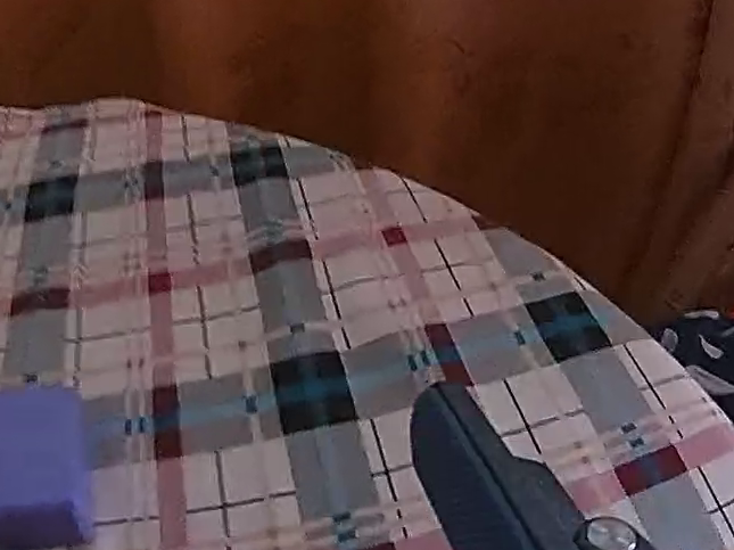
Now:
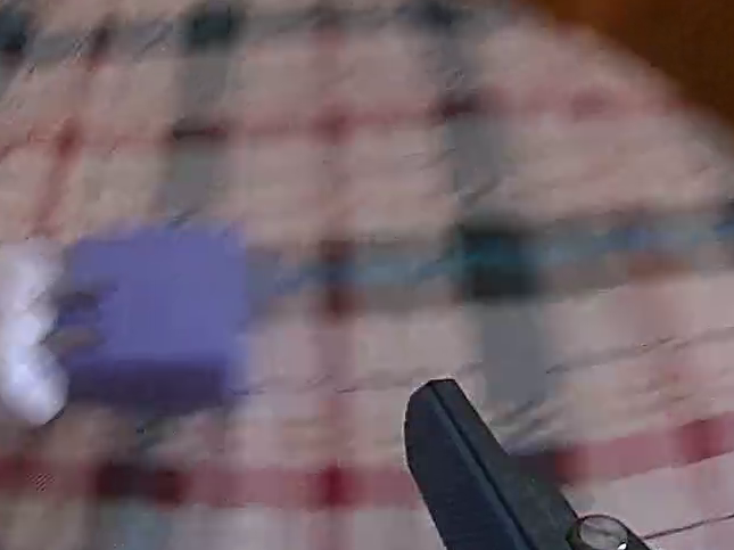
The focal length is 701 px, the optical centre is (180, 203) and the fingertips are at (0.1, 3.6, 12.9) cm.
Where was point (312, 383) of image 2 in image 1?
[153, 515]
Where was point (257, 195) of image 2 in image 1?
[99, 350]
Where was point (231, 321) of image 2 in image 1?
[81, 465]
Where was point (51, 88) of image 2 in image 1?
out of view
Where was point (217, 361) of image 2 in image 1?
[70, 502]
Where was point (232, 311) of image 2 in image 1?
[81, 456]
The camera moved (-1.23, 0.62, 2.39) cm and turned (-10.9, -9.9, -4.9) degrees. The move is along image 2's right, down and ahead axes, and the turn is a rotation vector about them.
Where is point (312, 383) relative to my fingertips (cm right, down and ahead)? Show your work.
Same point in image 1: (153, 515)
Lens distortion: too large to triangulate
Estimated depth ~ 14.9 cm
Right of the camera ~ 2.9 cm
Down from the camera ~ 4.0 cm
From the fingertips = (right, down, depth) - fingertips = (2.9, 4.0, 14.9) - (0.1, 3.6, 12.9) = (2.8, 0.4, 2.0) cm
Between the fingers? no
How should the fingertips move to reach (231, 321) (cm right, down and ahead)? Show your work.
Same point in image 1: (81, 465)
Lens distortion: too large to triangulate
Estimated depth ~ 14.2 cm
Right of the camera = (x - centre x) * depth / focal length = (231 - 180) * 14.2 / 701 = 1.0 cm
Down from the camera = (y - centre y) * depth / focal length = (321 - 203) * 14.2 / 701 = 2.4 cm
From the fingertips = (right, down, depth) - fingertips = (1.0, 2.4, 14.2) - (0.1, 3.6, 12.9) = (0.9, -1.2, 1.3) cm
Between the fingers? no
